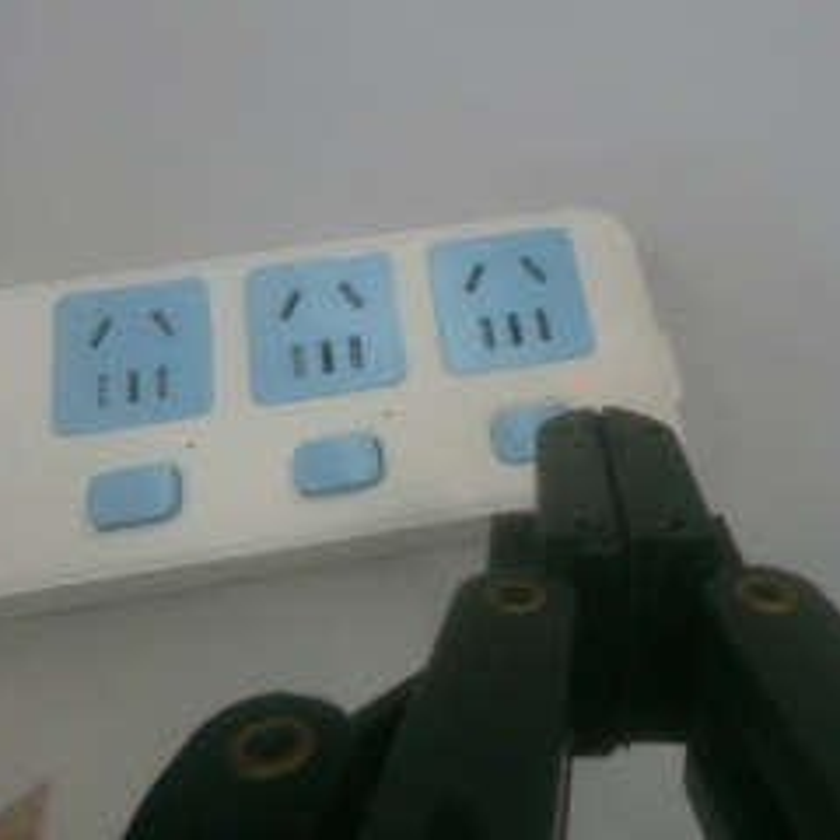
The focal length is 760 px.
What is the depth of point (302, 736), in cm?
6.0
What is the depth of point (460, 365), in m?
0.17
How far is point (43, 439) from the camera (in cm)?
15.9
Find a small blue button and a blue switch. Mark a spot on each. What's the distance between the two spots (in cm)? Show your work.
Small blue button: at (138, 491), depth ~ 15.4 cm
Blue switch: at (512, 428), depth ~ 16.4 cm
Offset in the image plane ~ 7.7 cm
Depth offset = 16.4 - 15.4 = 1.0 cm
Total distance = sqrt(offset in the image plane**2 + depth offset**2) = sqrt(7.7**2 + 1.0**2) = 7.8 cm
